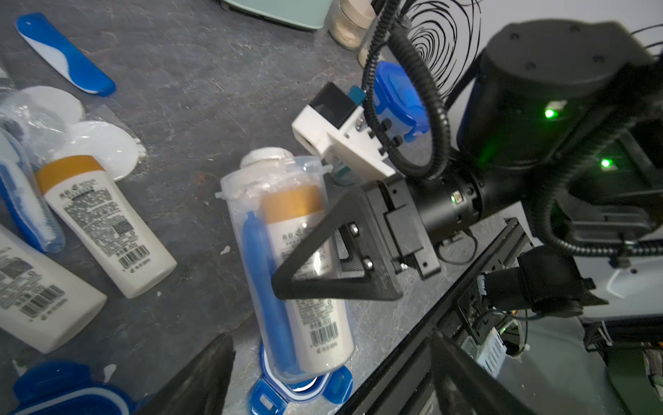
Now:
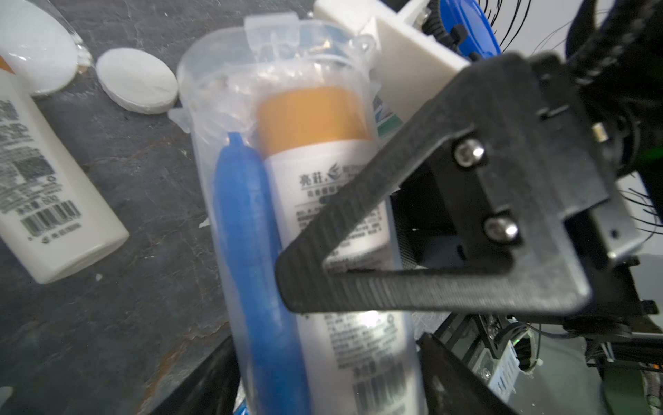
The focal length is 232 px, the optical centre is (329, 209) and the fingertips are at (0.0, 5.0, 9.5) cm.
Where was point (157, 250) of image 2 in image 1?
[194, 273]
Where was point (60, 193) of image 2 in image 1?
[138, 241]
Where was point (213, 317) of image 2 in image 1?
[235, 317]
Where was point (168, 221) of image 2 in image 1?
[200, 252]
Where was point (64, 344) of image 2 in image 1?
[142, 337]
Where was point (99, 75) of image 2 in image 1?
[150, 160]
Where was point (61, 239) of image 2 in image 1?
[140, 269]
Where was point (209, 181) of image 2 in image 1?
[240, 235]
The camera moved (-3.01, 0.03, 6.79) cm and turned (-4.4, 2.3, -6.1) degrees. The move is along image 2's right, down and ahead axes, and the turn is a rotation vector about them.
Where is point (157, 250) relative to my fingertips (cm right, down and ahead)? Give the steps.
Same point in image 1: (194, 273)
Lens distortion: small, but non-square pixels can throw off triangulation
Depth by eye ≈ 15.3 cm
Right of the camera ≈ -11.4 cm
Down from the camera ≈ 2.5 cm
From the fingertips = (right, down, depth) - fingertips = (-11.4, 2.5, 15.3) - (0.0, 5.0, 9.5) = (-11.4, -2.5, 5.8) cm
Between the fingers? no
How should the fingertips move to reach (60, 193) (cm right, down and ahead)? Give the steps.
Same point in image 1: (138, 241)
Lens distortion: small
Corrected for the turn = (138, 241) rotated by (4.4, -2.3, 6.1) degrees = (121, 202)
Disparity in x = 121 - 60 = 61 px
Pixels from centre = 121 - 329 = -208 px
Depth = (focal length · move right - pixels from centre · move ahead) / disparity = (232 · (-3.01) - (-208) · 6.79) / 61 = (-698.32 - (-1412.32)) / 61 = 714 / 61 = 11.7 cm
Right of the camera = (x - centre x) · depth / focal length = (60 - 329) · 11.7 / 232 = -13.6 cm
Down from the camera = (y - centre y) · depth / focal length = (193 - 209) · 11.7 / 232 = -0.8 cm
From the fingertips = (right, down, depth) - fingertips = (-13.6, -0.8, 11.7) - (0.0, 5.0, 9.5) = (-13.6, -5.8, 2.2) cm
Between the fingers? no
